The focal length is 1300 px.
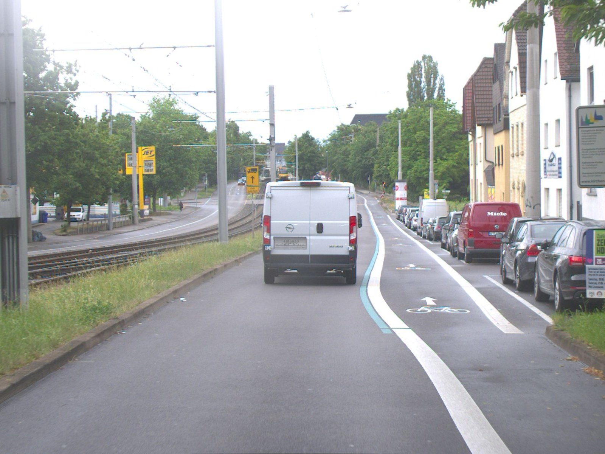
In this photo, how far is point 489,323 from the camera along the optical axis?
18762 millimetres

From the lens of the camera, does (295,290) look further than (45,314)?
Yes

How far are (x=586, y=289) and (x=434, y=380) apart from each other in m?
7.54

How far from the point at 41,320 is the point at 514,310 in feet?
29.7

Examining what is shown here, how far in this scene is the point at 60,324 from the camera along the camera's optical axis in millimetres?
14748

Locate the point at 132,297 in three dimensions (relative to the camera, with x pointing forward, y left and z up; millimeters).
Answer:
(19955, 2616, -1082)

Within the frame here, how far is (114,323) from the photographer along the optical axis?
16.2 metres

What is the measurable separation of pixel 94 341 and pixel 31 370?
8.39ft

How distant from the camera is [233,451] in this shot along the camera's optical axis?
8.31 metres

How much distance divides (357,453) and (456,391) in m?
3.16

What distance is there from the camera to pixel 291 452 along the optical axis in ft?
27.6

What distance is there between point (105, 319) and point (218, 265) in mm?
17818

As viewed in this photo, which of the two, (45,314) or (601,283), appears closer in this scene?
(45,314)

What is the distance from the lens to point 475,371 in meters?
12.9

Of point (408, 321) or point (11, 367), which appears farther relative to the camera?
point (408, 321)

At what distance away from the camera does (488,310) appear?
21.1 m

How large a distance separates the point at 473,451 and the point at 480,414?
5.35 feet

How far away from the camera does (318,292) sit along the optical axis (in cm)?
2542

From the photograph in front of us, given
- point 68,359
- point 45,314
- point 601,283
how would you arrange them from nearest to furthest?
point 68,359 < point 45,314 < point 601,283

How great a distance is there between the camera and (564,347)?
1557 centimetres

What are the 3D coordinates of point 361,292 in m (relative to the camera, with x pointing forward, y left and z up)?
(25.51, -1.16, -1.28)

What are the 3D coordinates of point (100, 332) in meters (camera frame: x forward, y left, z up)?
(15.07, 2.35, -1.22)

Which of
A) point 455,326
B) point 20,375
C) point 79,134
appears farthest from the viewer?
point 79,134
